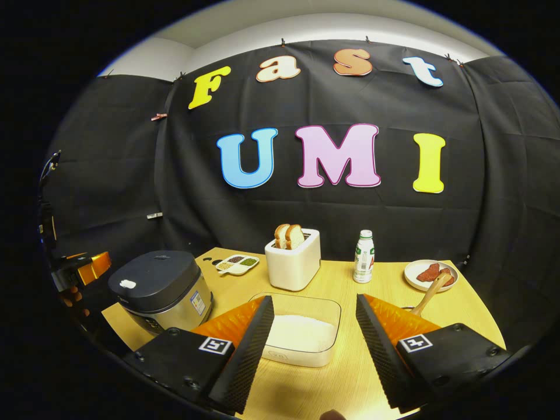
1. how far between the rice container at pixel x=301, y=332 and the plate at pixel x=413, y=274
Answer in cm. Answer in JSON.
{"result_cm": 45.6}
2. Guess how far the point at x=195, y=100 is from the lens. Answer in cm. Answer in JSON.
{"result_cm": 86.3}
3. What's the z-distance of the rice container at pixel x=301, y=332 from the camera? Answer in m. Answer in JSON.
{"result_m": 0.333}
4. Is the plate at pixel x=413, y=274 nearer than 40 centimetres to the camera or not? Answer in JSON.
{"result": false}
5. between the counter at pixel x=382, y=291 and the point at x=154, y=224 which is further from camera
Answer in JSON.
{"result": "point at x=154, y=224"}
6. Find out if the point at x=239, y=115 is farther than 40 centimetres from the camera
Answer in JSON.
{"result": true}
